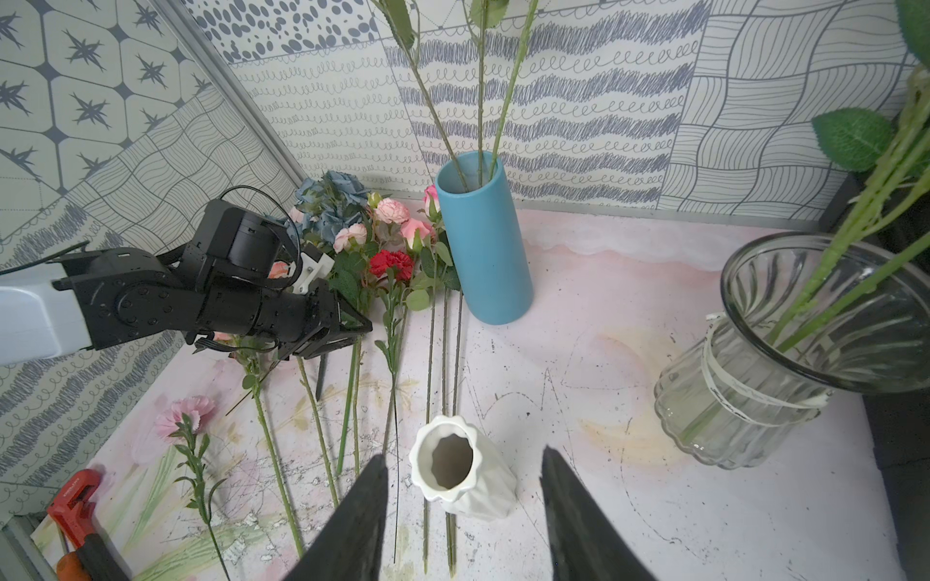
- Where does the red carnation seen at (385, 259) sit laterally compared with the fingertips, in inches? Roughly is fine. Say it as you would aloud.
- Left: five inches
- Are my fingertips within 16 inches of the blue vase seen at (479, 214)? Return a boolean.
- True
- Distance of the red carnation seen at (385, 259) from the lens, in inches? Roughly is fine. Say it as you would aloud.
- Twenty inches
